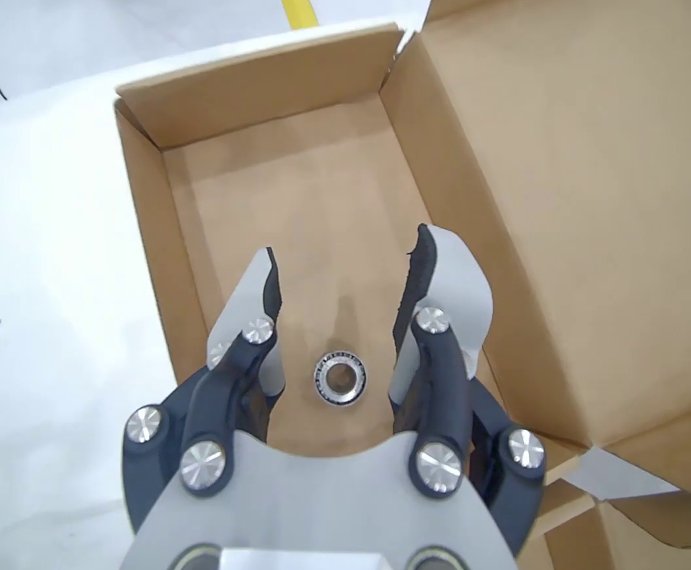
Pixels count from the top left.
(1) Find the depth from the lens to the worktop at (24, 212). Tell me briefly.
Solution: Approximately 231mm.
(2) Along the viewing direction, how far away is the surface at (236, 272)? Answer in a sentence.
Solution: It's roughly 240mm from the lens.
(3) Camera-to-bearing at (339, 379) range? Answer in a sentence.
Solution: The depth is 233mm.
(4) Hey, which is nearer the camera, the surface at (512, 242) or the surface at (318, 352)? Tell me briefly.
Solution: Closer: the surface at (512, 242)
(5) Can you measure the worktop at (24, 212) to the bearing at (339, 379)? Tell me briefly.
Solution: Looks like 288mm.
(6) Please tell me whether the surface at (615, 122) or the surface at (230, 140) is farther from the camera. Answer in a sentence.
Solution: The farther one is the surface at (230, 140).
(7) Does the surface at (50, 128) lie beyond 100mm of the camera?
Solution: yes
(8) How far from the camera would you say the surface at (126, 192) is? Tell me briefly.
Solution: About 240mm from the camera.
